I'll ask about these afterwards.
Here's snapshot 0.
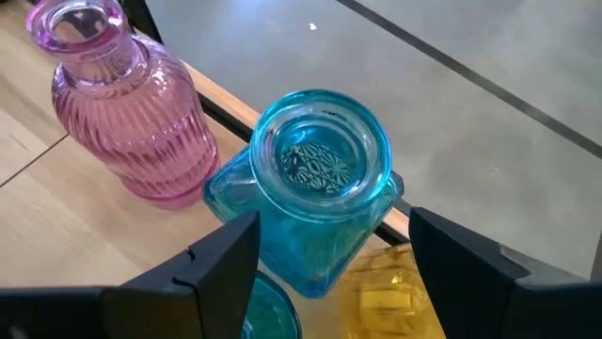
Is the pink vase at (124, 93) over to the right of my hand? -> no
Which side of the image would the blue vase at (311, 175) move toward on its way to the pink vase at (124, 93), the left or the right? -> left
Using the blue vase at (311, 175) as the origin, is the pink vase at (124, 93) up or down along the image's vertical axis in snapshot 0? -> up
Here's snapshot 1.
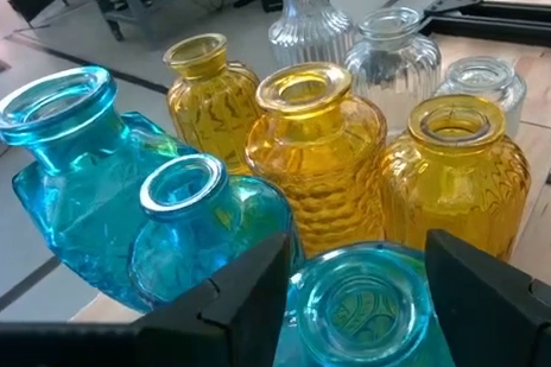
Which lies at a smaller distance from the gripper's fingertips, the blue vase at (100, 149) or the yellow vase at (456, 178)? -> the yellow vase
